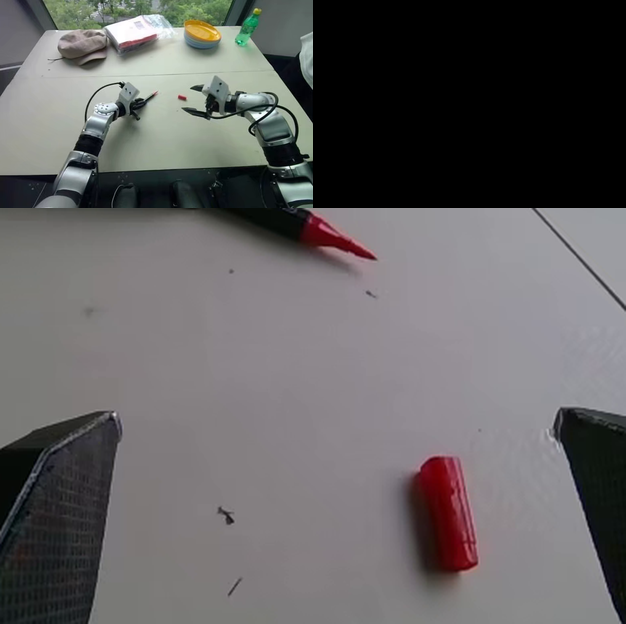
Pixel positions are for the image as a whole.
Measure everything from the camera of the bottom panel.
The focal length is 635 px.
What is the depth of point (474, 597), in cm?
16.6
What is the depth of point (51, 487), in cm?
7.5
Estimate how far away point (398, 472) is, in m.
0.18
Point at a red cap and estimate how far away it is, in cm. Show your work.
Location: (445, 514)
Edges: (435, 456), (460, 572)
Size in the image = √((460 - 435)² + (572 - 456)²) = 119 px
Real size ≈ 3.4 cm
Depth = focal length × real size / size in the image = 635 × 3.4 / 119 = 18.1 cm
